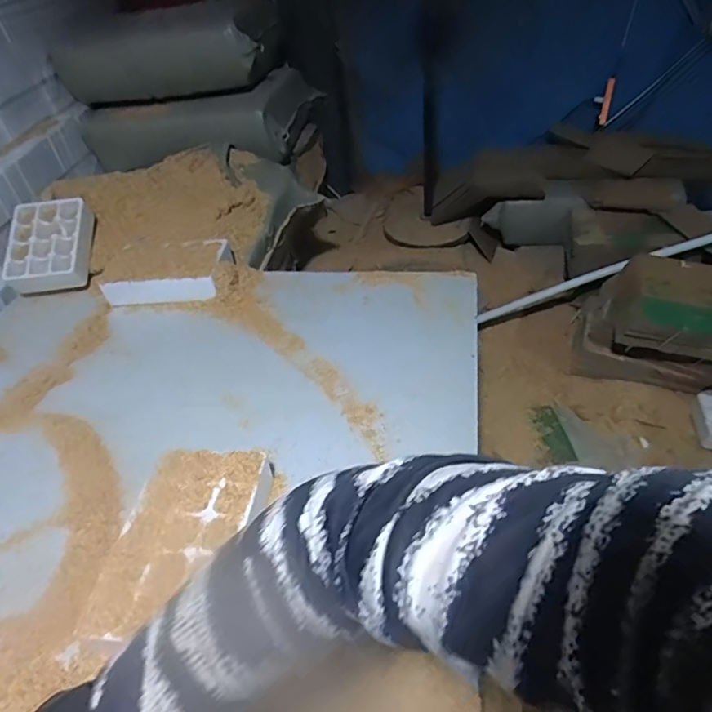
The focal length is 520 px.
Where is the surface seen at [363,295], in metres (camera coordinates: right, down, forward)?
(0.019, -0.147, 1.279)

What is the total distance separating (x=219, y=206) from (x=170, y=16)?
2.738ft

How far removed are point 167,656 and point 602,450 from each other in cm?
186.9

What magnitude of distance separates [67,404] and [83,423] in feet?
0.26

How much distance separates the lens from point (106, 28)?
1.92m

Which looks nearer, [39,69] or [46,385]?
[46,385]

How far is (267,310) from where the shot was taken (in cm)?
128.0

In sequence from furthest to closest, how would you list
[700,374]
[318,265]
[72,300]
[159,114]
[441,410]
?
1. [318,265]
2. [159,114]
3. [700,374]
4. [72,300]
5. [441,410]

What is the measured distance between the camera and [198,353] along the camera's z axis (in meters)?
1.19

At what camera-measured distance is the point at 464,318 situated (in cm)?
118.7

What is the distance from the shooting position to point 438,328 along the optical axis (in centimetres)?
120.0

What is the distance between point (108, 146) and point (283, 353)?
1609 millimetres

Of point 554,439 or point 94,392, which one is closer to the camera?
point 94,392

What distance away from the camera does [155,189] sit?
1632 mm

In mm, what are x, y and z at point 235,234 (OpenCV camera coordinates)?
(-356, -358, 1537)

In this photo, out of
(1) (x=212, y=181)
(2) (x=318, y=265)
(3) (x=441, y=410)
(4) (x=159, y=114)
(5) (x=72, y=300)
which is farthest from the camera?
(2) (x=318, y=265)

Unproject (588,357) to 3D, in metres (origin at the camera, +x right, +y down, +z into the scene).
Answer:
(0.895, 0.005, 2.005)

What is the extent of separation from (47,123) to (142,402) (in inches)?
59.16

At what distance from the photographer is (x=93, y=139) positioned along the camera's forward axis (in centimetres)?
217.7

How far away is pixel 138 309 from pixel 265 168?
667mm

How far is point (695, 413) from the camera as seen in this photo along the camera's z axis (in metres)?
1.86

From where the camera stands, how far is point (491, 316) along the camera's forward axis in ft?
6.96

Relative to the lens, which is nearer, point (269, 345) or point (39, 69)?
point (269, 345)
